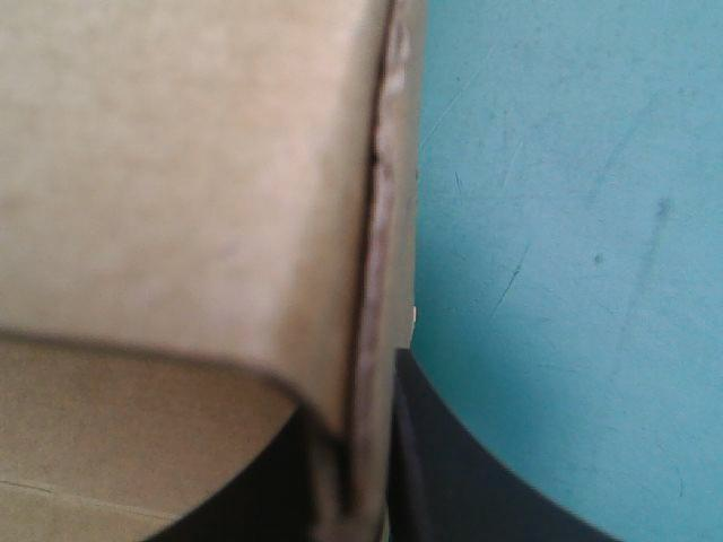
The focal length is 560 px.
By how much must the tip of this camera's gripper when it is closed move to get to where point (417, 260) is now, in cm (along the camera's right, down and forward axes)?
(2.8, -2.4, 16.1)

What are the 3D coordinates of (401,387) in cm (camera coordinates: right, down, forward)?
(0.7, 2.6, 10.0)

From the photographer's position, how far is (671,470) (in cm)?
24.2

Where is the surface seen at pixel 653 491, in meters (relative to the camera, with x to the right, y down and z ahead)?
(0.126, 0.106, 0.242)

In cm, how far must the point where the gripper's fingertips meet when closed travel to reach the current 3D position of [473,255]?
16.6

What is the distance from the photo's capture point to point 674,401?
246mm

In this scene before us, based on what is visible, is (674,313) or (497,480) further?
(674,313)

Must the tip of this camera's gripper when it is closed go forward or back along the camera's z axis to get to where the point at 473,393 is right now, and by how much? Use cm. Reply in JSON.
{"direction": "forward", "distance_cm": 14.3}

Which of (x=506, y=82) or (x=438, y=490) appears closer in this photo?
(x=438, y=490)

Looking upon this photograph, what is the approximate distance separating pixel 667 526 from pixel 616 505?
0.021 metres

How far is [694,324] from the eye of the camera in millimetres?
250

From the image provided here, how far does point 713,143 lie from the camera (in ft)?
0.857

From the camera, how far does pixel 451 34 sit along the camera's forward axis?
0.300 meters

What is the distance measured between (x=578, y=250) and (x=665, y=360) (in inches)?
2.39

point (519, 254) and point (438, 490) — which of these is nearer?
point (438, 490)

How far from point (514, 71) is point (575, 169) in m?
0.061

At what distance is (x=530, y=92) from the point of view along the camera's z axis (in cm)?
28.5

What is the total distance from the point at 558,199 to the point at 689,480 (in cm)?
13.5

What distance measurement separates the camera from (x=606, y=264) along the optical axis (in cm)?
26.2

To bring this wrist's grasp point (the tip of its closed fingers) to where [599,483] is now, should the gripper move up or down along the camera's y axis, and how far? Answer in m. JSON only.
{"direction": "down", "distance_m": 0.073}

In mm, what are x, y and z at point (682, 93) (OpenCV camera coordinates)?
(154, -72, 269)

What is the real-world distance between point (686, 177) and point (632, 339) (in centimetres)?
7.9

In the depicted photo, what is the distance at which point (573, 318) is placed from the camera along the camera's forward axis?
26.1 cm

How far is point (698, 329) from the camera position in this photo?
0.249 m

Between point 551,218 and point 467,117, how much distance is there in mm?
67
